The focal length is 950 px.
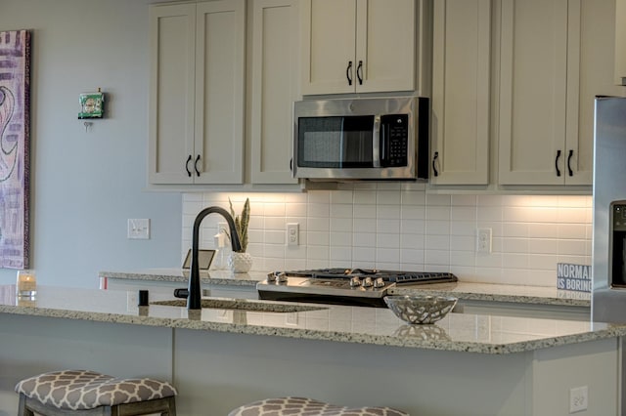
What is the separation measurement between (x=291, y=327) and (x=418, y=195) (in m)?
2.28

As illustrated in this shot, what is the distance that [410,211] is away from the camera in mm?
4988

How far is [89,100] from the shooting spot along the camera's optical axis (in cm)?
595

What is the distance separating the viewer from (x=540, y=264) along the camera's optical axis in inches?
183

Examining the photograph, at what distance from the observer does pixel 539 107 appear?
4352mm

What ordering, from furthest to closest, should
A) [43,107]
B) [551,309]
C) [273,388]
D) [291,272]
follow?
[43,107] → [291,272] → [551,309] → [273,388]

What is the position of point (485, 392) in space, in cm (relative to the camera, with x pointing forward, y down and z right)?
(271, 52, 49)

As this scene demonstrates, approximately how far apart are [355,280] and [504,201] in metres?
0.89

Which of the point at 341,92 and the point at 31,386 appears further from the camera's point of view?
the point at 341,92

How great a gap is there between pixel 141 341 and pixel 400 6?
87.3 inches

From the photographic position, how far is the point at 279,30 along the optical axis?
16.5 ft

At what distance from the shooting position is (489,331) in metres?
2.77

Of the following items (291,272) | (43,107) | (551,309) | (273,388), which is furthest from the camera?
(43,107)

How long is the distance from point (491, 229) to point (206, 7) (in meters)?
1.95

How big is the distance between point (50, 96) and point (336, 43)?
2.25m

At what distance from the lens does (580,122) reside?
425 centimetres

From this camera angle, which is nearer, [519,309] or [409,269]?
[519,309]

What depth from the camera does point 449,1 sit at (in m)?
4.55

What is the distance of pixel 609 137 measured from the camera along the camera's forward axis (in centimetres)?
384

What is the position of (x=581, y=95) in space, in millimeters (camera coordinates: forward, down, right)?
(4262, -504, 1199)

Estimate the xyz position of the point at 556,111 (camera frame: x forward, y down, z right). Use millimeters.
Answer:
(4312, -435, 1098)

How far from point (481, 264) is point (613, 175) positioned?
111cm

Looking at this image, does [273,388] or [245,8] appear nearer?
[273,388]
